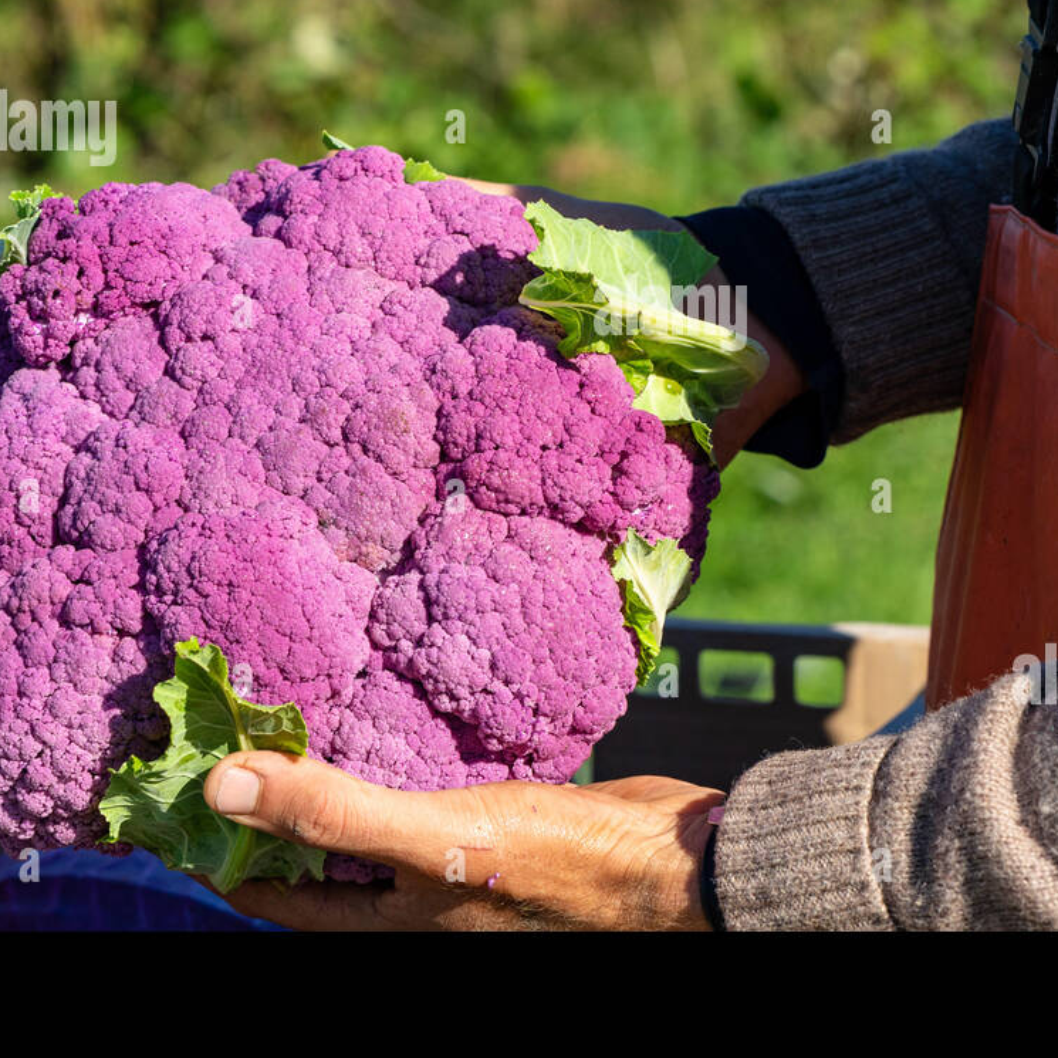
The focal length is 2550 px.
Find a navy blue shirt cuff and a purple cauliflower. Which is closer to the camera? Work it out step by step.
Navy blue shirt cuff: pixel (786, 320), depth ≈ 79.5 cm
Purple cauliflower: pixel (288, 487), depth ≈ 69.0 cm
Compare the depths: 69.0 < 79.5
Closer: purple cauliflower
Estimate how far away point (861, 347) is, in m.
0.80
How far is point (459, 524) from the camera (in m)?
0.69
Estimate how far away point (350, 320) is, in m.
0.70
